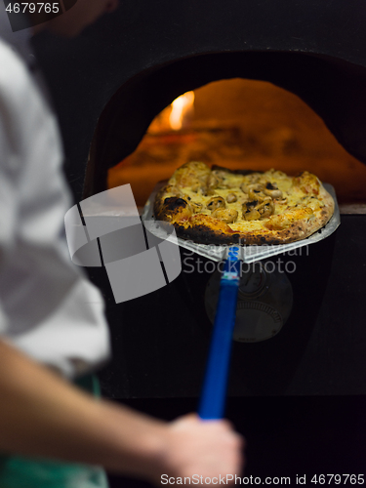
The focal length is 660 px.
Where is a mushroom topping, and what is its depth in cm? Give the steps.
Position in the image: (258, 209)
Endpoints: (243, 214), (273, 204)
Span in pixels = √((273 - 243)² + (214 - 204)²) = 32 px
Real span ≈ 5.1 cm
Depth = focal length × real span / span in pixels = 660 × 5.1 / 32 = 105.2 cm
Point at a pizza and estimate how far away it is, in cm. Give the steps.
Position in the image: (242, 206)
Endpoints: (154, 202), (332, 208)
Span in pixels = √((332 - 154)² + (208 - 202)²) = 178 px
Real span ≈ 28.8 cm
Depth = focal length × real span / span in pixels = 660 × 28.8 / 178 = 106.8 cm
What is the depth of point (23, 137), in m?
0.59
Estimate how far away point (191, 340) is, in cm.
112.5
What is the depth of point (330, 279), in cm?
108.9
